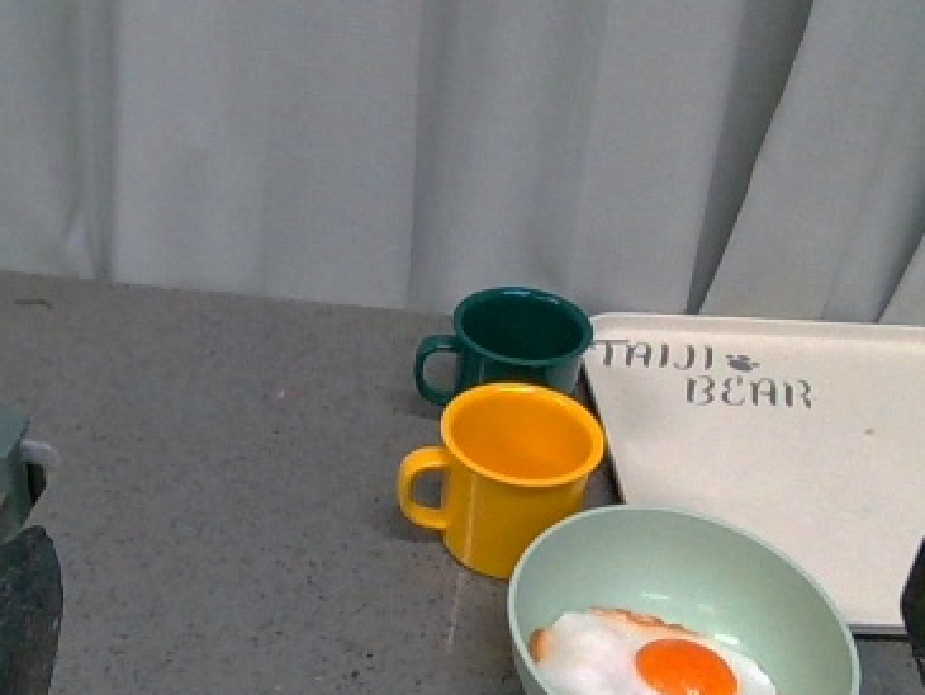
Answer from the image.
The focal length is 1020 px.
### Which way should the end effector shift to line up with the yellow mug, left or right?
It's right for the yellow mug.

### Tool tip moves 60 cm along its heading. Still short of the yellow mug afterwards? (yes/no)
no

